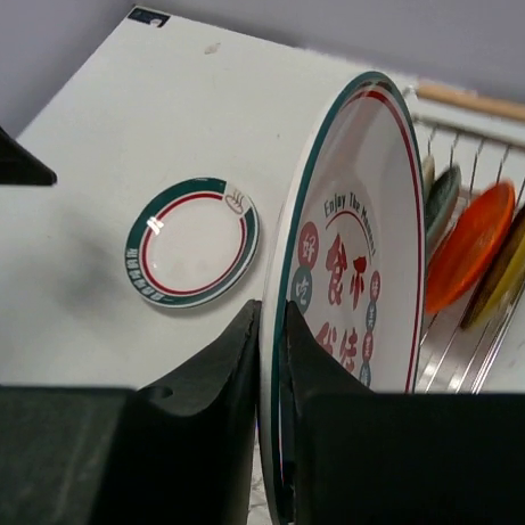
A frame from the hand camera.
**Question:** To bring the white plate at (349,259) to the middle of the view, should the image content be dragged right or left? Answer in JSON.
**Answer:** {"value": "left"}

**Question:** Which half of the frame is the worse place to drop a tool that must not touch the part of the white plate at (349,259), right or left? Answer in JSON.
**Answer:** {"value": "right"}

